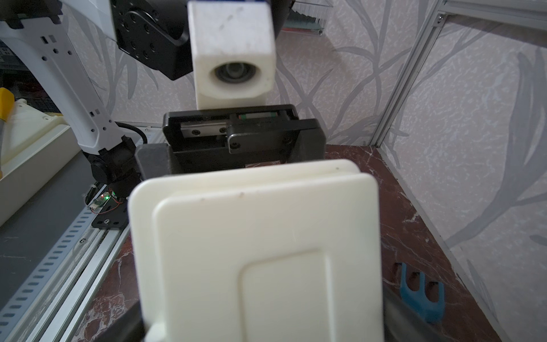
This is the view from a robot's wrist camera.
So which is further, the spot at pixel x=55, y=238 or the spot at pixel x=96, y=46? spot at pixel x=96, y=46
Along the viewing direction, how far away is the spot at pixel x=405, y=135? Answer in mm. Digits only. 614
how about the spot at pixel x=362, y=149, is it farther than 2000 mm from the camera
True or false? False.
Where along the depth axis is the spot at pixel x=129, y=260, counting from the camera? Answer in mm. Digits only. 378
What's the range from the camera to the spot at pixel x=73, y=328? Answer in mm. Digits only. 305
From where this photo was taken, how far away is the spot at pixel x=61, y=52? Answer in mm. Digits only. 289
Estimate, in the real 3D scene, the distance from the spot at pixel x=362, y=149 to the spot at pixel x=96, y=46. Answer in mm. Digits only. 904
